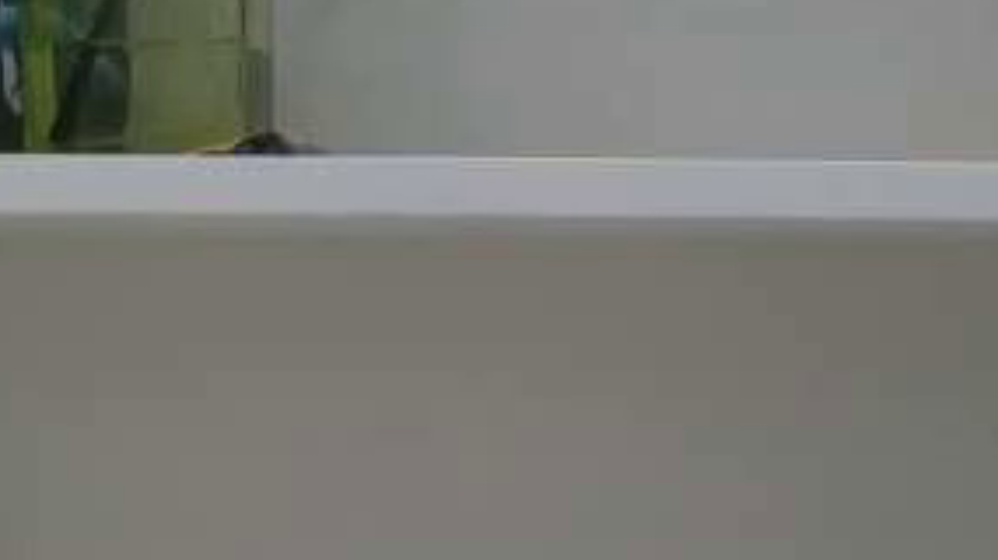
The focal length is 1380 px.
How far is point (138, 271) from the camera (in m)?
0.66
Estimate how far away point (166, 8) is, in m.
0.52
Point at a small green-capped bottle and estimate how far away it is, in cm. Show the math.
Pixel: (148, 43)
Edges: (22, 8), (271, 8)
Size in pixels = 271 − 22 = 249 px
Physical size ≈ 9.3 cm
Distance from the camera = focal length × physical size ÷ size in pixels = 1380 × 9.3 ÷ 249 = 51.5 cm
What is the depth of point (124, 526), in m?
0.68
